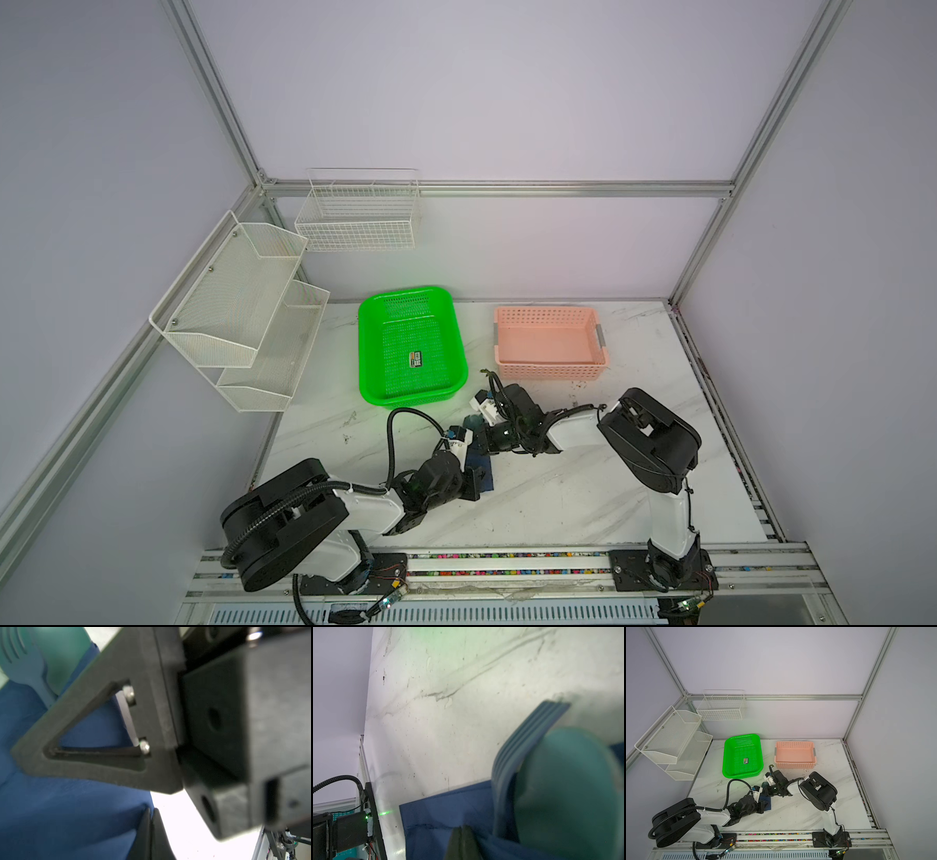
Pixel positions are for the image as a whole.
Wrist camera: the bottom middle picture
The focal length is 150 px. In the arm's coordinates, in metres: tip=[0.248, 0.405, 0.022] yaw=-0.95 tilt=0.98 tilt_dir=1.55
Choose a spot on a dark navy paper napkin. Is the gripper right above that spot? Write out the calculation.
Dark navy paper napkin: at (434, 815)
Going straight down, the gripper lands at: (467, 830)
Error right in the image ≈ -0.038 m
Error up in the image ≈ -0.001 m
Image right, in the arm's axes = (cos(yaw), sin(yaw)) = (cos(-0.95), sin(-0.95)) = (0.582, -0.813)
Image up, in the arm's axes = (-sin(yaw), cos(yaw)) = (0.813, 0.582)
Move = error right · image right + error up · image up = -0.038 · (0.582, -0.813) + (-0.001) · (0.813, 0.582) = (-0.023, 0.030) m
New position = tip + move = (0.248, 0.405) + (-0.023, 0.030) = (0.225, 0.435) m
Length of the move = √((-0.023)² + 0.030²) = 0.038 m
Lined up (within 0.02 m)? 0.038 ≥ 0.02, so no
